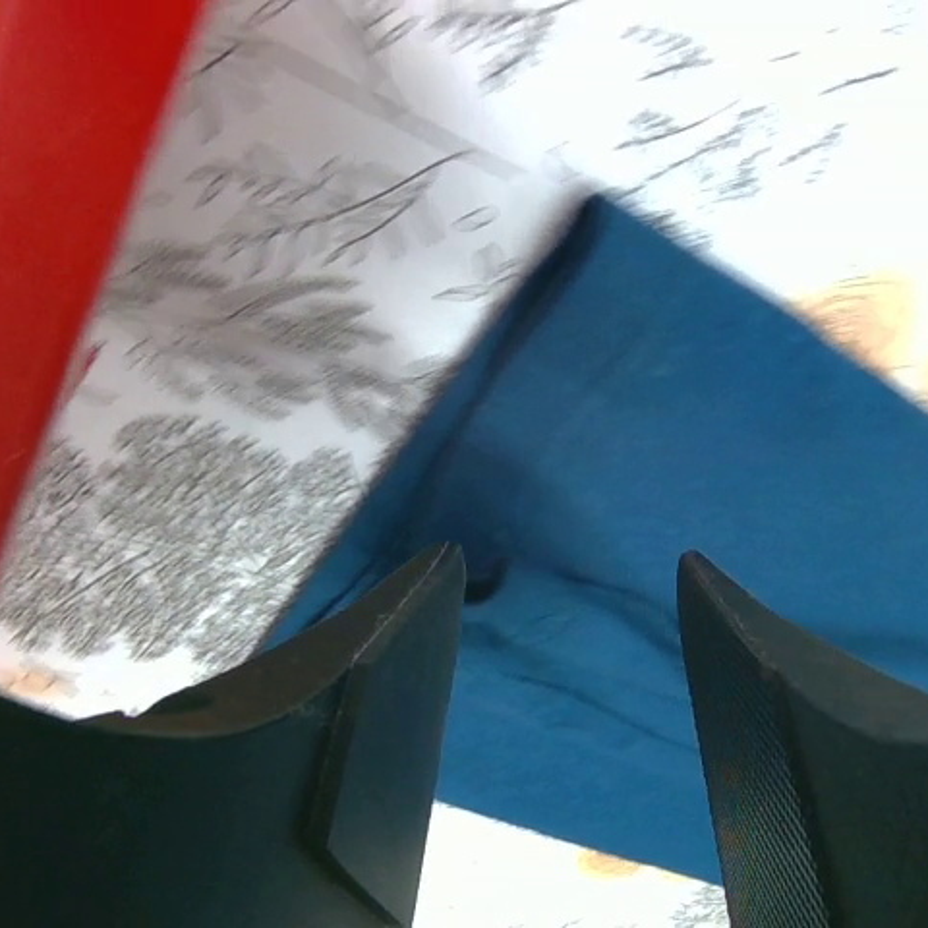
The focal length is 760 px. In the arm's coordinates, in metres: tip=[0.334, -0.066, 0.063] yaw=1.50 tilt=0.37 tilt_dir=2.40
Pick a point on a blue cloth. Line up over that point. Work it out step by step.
Blue cloth: at (644, 414)
Where the gripper would land: (523, 449)
Gap right in the picture ≈ 0.031 m
Gap up in the picture ≈ 0.006 m
Picture right, in the arm's axes = (cos(yaw), sin(yaw)) = (cos(1.50), sin(1.50)) = (0.071, 0.997)
Picture up, in the arm's axes = (-sin(yaw), cos(yaw)) = (-0.997, 0.071)
Move = gap right × picture right + gap up × picture up = 0.031 × (0.071, 0.997) + 0.006 × (-0.997, 0.071) = (-0.004, 0.031) m
Target = tip + move = (0.334, -0.066) + (-0.004, 0.031) = (0.330, -0.035) m
Length of the move = √((-0.004)² + 0.031²) = 0.031 m
Already lined up (within 0.02 m)? 0.031 ≥ 0.02, so no
